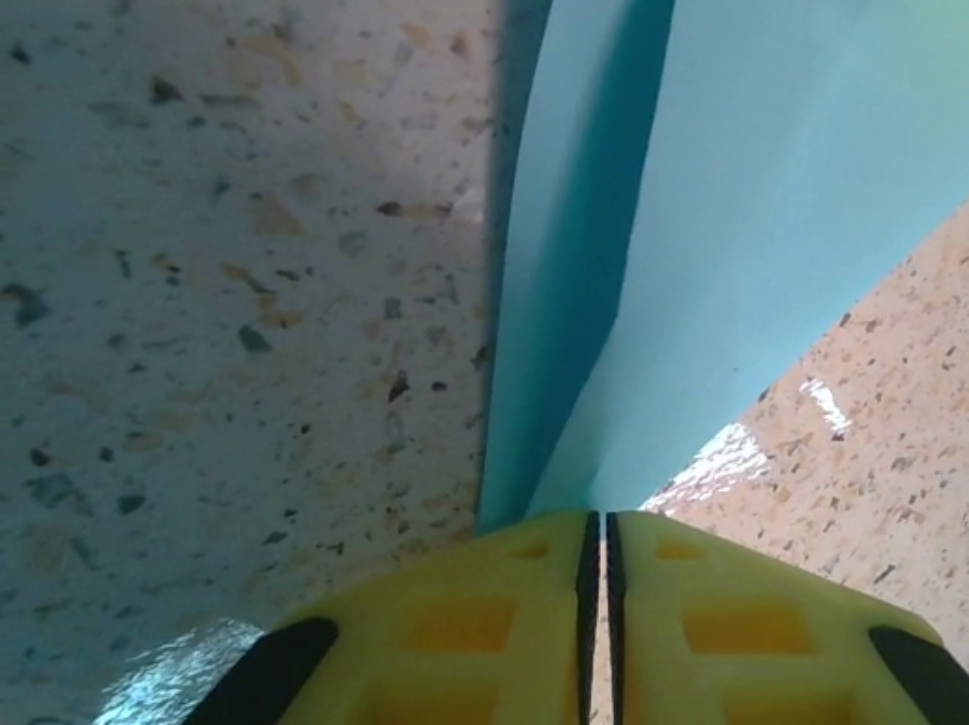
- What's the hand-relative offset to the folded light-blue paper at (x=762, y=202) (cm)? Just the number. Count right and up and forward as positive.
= [2, 4, 2]
